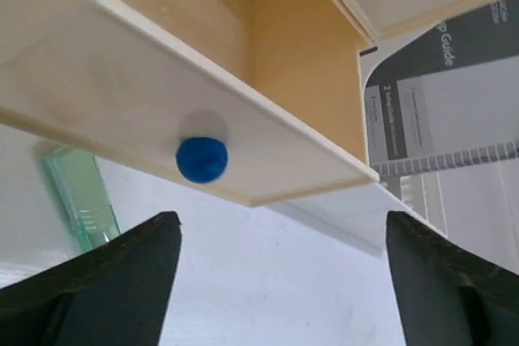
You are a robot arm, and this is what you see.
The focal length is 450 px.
Distance of the blue knob at pixel (200, 156) relative to the drawer at pixel (144, 20) in mm? A rough figure will do. Number only.
61
Please report the distance between the lens and the drawer at pixel (144, 20). Measure in mm. A rough figure will do. Number only.
109
What's the distance from my viewpoint to the blue knob at pixel (200, 156) in mm? A rough figure will do. Number only.
162
Give me the width of the blue knob at pixel (200, 156), please. Measure in mm. A rough figure will do. Number only.
18
